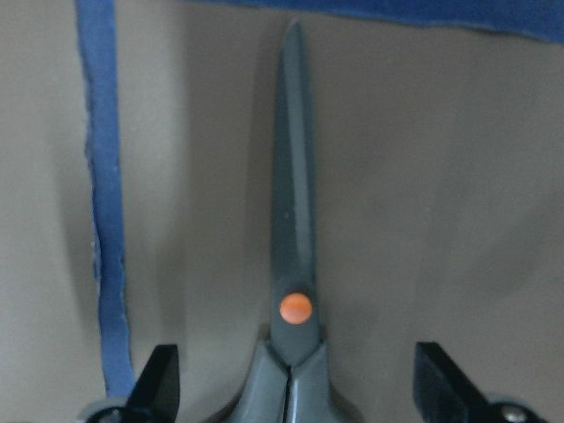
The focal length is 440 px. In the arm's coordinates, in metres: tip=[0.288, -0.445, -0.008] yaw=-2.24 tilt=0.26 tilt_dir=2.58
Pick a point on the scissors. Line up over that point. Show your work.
Scissors: pixel (286, 417)
Where the gripper would land: (294, 390)
Offset right in the picture ≈ -0.003 m
Offset up in the picture ≈ -0.010 m
Picture right, in the arm's axes = (cos(yaw), sin(yaw)) = (cos(-2.24), sin(-2.24)) = (-0.620, -0.784)
Picture up, in the arm's axes = (-sin(yaw), cos(yaw)) = (0.784, -0.620)
Move = offset right × picture right + offset up × picture up = -0.003 × (-0.620, -0.784) + (-0.010) × (0.784, -0.620) = (-0.006, 0.009) m
New position = tip + move = (0.288, -0.445) + (-0.006, 0.009) = (0.282, -0.436) m
Distance to move = √((-0.006)² + 0.009²) = 0.011 m
Already lined up (within 0.02 m)? 0.011 < 0.02, so yes
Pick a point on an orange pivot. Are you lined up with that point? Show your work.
Orange pivot: pixel (296, 306)
Where the gripper would land: (294, 390)
Offset right in the picture ≈ -0.001 m
Offset up in the picture ≈ 0.039 m
Picture right, in the arm's axes = (cos(yaw), sin(yaw)) = (cos(-2.24), sin(-2.24)) = (-0.620, -0.784)
Picture up, in the arm's axes = (-sin(yaw), cos(yaw)) = (0.784, -0.620)
Move = offset right × picture right + offset up × picture up = -0.001 × (-0.620, -0.784) + 0.039 × (0.784, -0.620) = (0.031, -0.023) m
New position = tip + move = (0.288, -0.445) + (0.031, -0.023) = (0.319, -0.468) m
Distance to move = √(0.031² + (-0.023)²) = 0.039 m
Lined up (within 0.02 m)? 0.039 ≥ 0.02, so no
